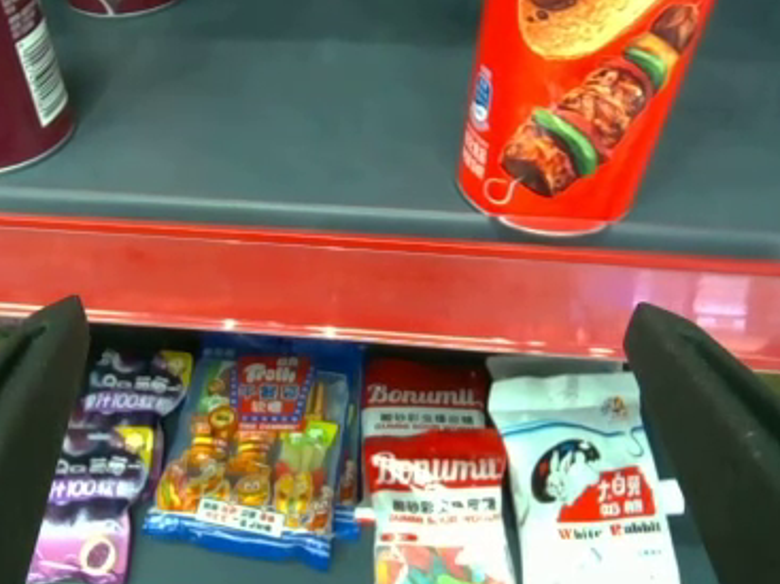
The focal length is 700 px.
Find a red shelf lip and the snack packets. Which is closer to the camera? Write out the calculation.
Red shelf lip: at (332, 270), depth ≈ 25.1 cm
Snack packets: at (266, 461), depth ≈ 61.1 cm
Comparison: 25.1 < 61.1
Closer to the camera: red shelf lip
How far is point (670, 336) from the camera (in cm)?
11.5
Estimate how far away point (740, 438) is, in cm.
9.3
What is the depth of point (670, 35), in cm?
19.3
